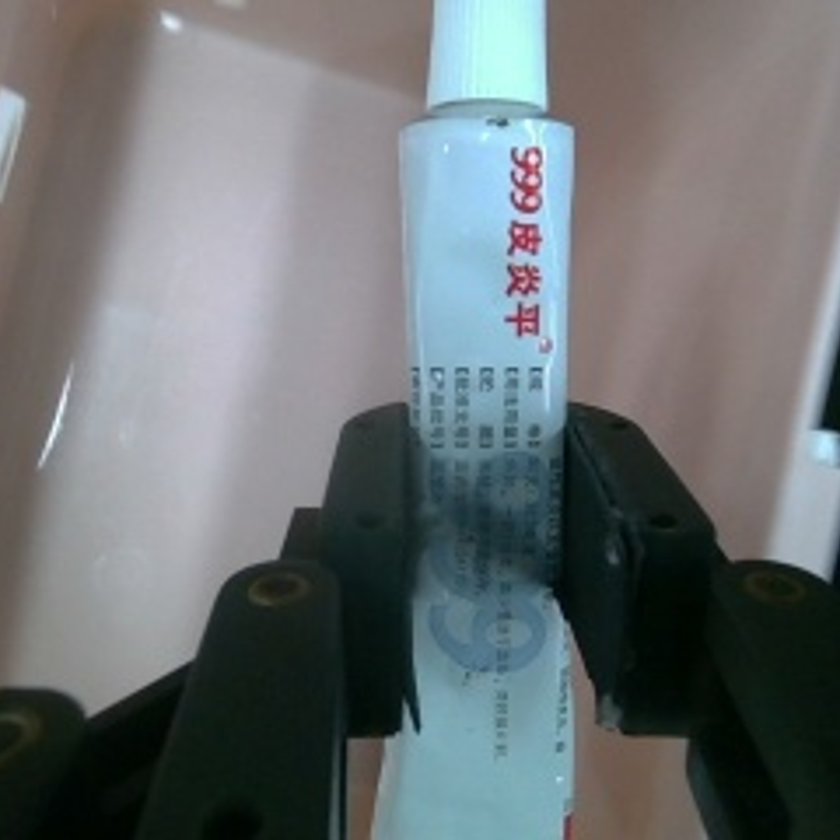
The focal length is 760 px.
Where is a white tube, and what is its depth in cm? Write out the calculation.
Position in the image: (481, 334)
Opposite edges: (411, 419), (565, 419)
Apparent span = 565 - 411 = 154 px
Physical span ≈ 1.9 cm
Distance = focal length · physical span / apparent span = 760 · 1.9 / 154 = 9.4 cm
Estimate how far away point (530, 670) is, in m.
0.096
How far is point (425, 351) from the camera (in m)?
0.095
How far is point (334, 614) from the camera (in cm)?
6.7
